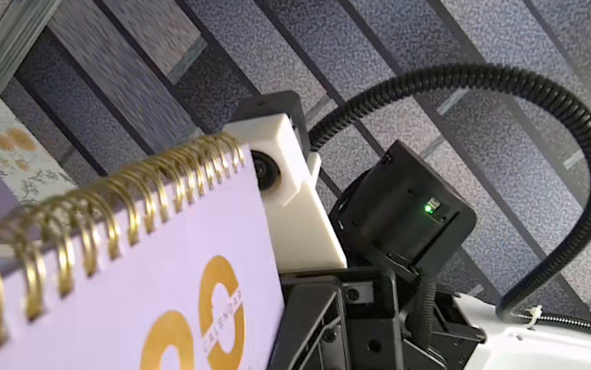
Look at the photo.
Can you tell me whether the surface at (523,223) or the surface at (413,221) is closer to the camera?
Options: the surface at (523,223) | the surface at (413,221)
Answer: the surface at (413,221)
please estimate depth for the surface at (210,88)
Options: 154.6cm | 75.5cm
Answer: 75.5cm
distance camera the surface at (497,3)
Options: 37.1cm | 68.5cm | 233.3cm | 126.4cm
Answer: 68.5cm
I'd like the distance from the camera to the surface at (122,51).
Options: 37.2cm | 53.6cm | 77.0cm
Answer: 77.0cm
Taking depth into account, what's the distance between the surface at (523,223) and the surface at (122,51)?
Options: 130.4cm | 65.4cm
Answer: 65.4cm
